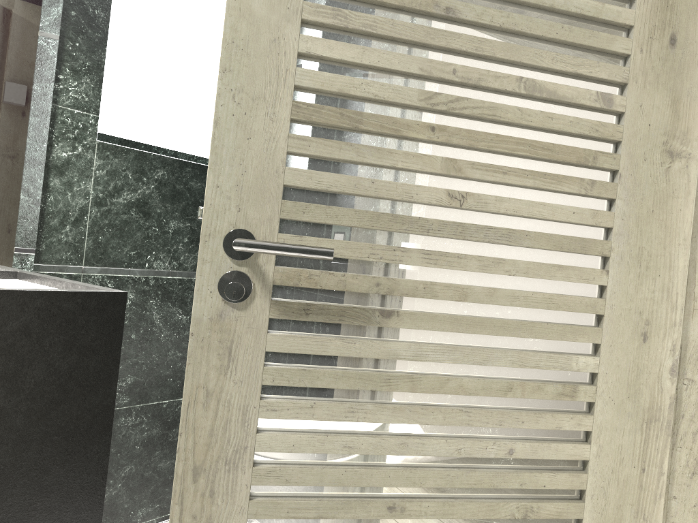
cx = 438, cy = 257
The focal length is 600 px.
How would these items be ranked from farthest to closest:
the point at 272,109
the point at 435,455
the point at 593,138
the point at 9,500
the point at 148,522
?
the point at 148,522 > the point at 9,500 > the point at 593,138 > the point at 435,455 > the point at 272,109

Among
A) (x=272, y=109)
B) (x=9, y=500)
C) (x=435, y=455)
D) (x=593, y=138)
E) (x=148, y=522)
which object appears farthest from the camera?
(x=148, y=522)

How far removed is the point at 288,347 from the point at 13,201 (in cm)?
138

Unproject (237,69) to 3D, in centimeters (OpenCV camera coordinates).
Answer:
(-38, -36, 114)

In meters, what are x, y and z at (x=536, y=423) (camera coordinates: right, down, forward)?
(0.21, 0.36, 1.30)

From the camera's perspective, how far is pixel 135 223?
2338 mm

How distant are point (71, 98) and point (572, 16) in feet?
5.82

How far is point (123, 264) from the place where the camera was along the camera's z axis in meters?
2.31

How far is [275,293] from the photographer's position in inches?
46.7

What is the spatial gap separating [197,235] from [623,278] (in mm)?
1909

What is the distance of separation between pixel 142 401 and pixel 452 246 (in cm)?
180

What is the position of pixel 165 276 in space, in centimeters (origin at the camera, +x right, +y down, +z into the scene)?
(-113, 8, 246)

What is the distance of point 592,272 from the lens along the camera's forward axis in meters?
1.33

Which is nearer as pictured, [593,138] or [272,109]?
[272,109]

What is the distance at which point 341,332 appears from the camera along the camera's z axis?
122 centimetres

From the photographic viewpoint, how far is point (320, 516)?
1193 millimetres

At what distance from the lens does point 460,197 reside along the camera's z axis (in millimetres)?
1253

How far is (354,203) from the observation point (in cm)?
122

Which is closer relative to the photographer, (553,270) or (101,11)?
(553,270)

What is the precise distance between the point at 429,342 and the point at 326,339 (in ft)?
0.71

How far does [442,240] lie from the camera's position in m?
1.27

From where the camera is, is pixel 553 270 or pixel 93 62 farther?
pixel 93 62

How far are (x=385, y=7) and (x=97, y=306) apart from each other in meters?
1.12
